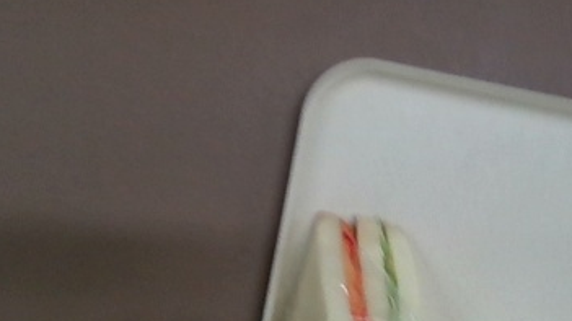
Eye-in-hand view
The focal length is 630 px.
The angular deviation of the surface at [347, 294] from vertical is 57°.
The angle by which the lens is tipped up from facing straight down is 2°.
